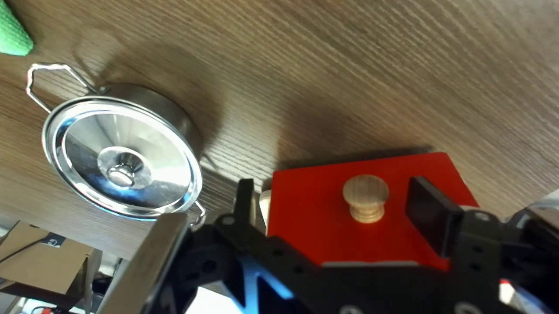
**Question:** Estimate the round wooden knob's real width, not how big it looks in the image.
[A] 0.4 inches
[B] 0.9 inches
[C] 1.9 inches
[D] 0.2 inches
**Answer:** [B]

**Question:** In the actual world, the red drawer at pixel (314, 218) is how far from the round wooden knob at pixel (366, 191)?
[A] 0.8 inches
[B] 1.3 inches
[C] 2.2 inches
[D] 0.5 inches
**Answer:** [B]

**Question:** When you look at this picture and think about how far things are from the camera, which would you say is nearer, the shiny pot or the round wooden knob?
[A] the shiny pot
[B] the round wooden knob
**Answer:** [B]

